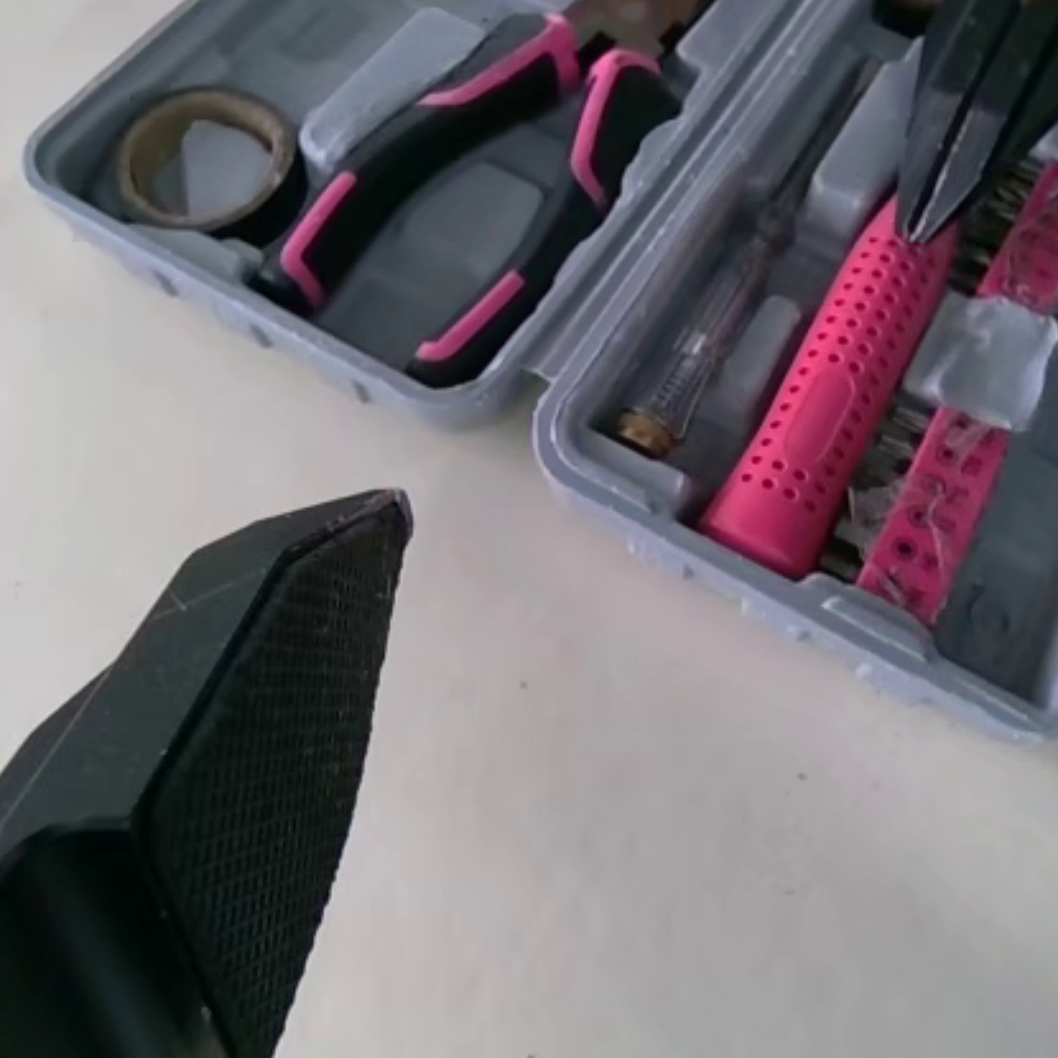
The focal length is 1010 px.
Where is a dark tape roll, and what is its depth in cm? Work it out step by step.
Location: (154, 138)
Edges: (117, 144), (308, 180)
Size in pixels = sqrt((308 - 117)^2 + (180 - 144)^2) = 194 px
Real size: about 4.2 cm
Distance from the camera = focal length * real size / size in pixels = 1010 * 4.2 / 194 = 21.9 cm
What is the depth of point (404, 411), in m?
0.204
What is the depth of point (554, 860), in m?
0.182
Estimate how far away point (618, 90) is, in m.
0.238
